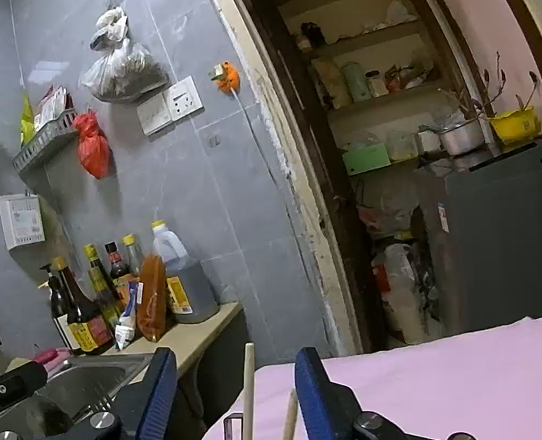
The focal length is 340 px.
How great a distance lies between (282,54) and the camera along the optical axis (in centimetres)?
140.6

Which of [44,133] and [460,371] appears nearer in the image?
[460,371]

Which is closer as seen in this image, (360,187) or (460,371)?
(460,371)

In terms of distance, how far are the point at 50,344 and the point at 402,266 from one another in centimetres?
150.6

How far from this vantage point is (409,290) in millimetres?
1532

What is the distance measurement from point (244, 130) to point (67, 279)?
56.1 centimetres

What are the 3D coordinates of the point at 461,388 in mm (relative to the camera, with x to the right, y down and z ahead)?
(211, 168, 283)

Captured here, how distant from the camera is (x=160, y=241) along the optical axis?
2.451ft

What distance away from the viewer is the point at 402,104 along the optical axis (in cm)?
179.7

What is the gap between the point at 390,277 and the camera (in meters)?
1.542

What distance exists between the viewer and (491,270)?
92.7 centimetres

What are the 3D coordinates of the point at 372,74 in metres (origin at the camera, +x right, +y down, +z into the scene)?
(0.610, -0.873, 1.786)

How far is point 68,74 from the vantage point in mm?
819

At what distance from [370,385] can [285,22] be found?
82.94 inches

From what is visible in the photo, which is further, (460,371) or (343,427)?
(460,371)

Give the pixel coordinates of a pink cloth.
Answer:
[502,421]

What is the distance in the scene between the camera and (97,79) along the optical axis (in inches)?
26.75

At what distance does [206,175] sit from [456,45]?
1609 millimetres
